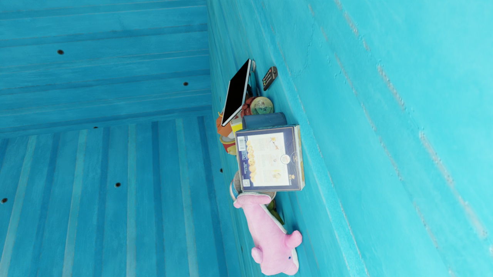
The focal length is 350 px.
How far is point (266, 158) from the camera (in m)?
0.779
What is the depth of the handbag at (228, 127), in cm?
140.2
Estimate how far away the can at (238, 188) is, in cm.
102.3
